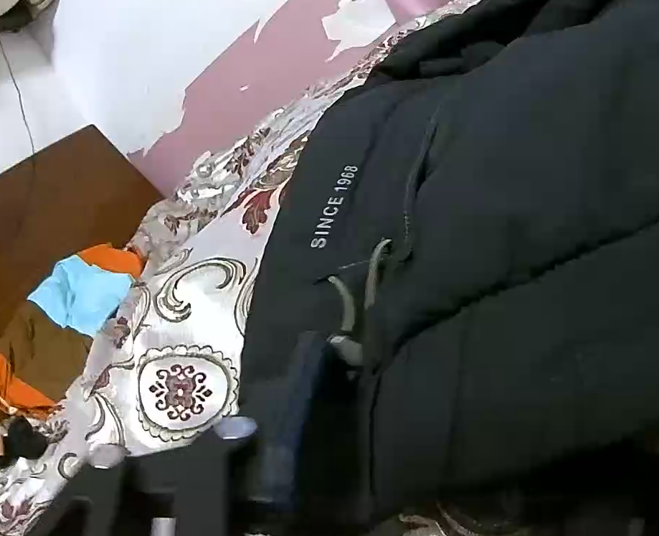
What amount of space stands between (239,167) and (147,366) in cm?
97.6

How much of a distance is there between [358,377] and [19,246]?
1.242 m

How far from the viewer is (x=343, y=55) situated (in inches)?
52.13

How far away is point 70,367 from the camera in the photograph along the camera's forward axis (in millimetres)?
763

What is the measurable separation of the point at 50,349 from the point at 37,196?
1.880ft

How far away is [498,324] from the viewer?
0.089m

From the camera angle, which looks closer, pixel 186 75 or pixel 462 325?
pixel 462 325

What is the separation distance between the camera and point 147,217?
137.2 cm

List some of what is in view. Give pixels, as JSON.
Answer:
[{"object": "dark padded jacket", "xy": [619, 162]}]

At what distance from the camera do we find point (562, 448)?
0.205 feet

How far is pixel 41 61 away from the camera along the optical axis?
4.562 feet

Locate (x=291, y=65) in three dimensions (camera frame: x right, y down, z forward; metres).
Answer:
(-0.144, -0.669, 1.370)

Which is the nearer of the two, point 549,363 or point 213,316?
point 549,363

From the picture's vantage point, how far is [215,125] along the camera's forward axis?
1.524 metres

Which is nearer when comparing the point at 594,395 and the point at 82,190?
the point at 594,395

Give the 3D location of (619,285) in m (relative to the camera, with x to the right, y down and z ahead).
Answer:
(0.055, 0.004, 0.072)

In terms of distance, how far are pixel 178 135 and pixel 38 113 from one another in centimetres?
58.4

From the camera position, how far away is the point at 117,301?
903mm
